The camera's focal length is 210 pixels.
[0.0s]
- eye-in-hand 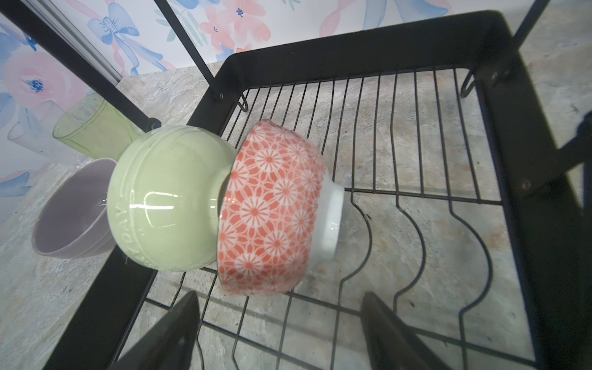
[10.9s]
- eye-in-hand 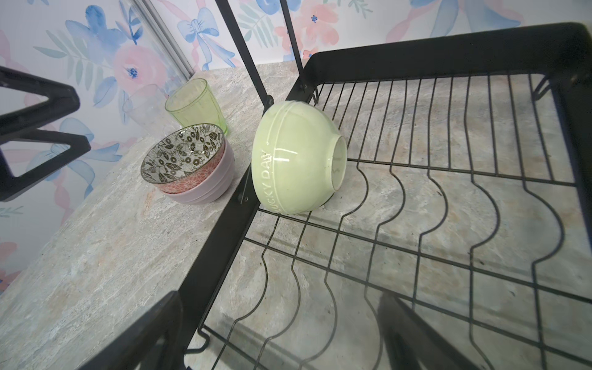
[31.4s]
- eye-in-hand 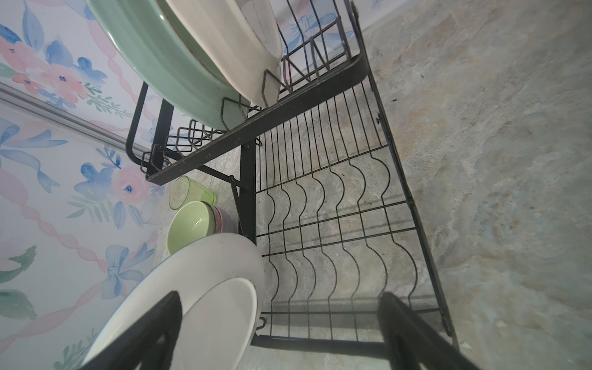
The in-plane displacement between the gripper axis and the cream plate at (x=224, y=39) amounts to 33 mm left and 106 mm up.
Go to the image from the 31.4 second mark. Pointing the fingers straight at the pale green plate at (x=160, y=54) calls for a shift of 81 mm left and 99 mm up.
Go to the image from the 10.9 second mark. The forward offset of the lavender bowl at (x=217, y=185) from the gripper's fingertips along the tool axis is 186 mm.
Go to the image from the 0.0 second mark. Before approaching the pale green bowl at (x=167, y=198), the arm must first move 68 mm left and 23 mm up.
